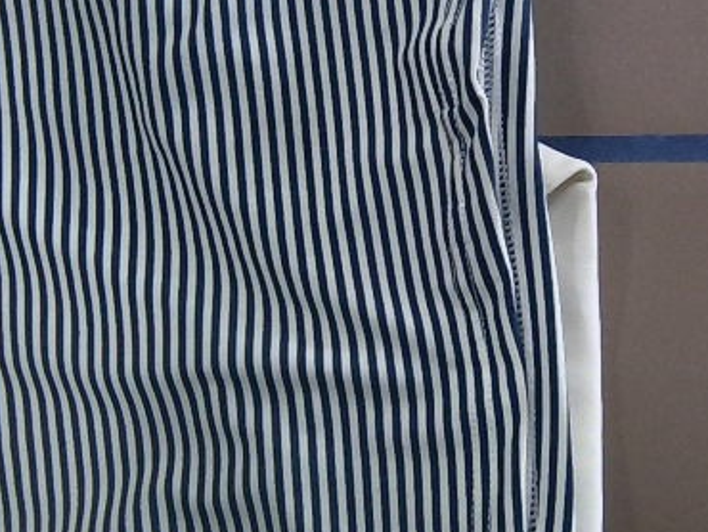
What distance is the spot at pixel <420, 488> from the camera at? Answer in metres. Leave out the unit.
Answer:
0.315
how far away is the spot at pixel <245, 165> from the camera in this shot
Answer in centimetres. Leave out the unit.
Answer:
33.1
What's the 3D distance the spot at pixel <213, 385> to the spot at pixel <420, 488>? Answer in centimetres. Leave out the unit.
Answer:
8.4
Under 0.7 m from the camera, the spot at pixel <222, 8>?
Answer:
yes
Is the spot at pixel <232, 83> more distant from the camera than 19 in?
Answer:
no
